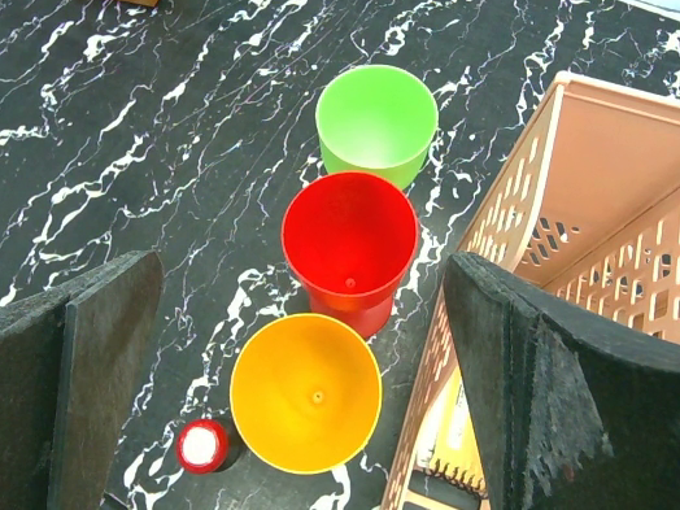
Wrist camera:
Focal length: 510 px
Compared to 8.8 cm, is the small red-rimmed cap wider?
no
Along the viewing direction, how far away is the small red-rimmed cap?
34.7 cm
